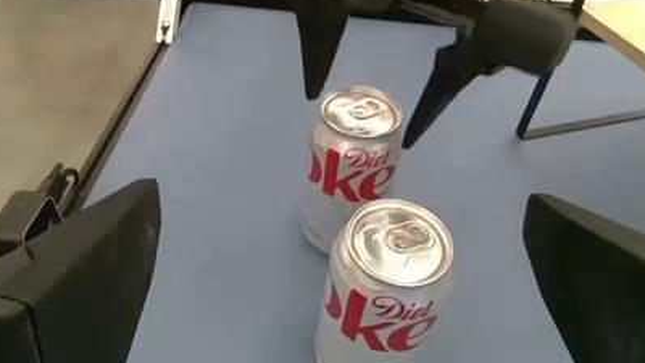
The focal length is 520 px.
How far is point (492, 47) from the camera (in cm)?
25.9
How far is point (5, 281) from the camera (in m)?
0.06
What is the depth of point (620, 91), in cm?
61.1
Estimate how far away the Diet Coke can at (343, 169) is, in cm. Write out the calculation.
Physical size ~ 5.9 cm
Opposite edges: (308, 165), (394, 175)
Apparent size = sqrt((394 - 308)**2 + (175 - 165)**2) = 87 px
Depth = focal length * physical size / apparent size = 520 * 5.9 / 87 = 35.3 cm
